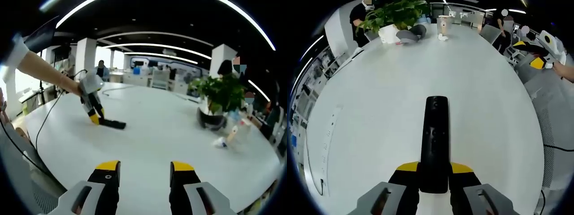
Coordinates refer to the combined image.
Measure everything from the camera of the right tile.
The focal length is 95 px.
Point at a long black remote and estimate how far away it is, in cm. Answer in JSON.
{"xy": [435, 139], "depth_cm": 11.3}
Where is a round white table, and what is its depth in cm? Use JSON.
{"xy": [371, 89], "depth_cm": 19.4}
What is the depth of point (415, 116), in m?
0.155
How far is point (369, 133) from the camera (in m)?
0.141
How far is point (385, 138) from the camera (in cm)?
13.7
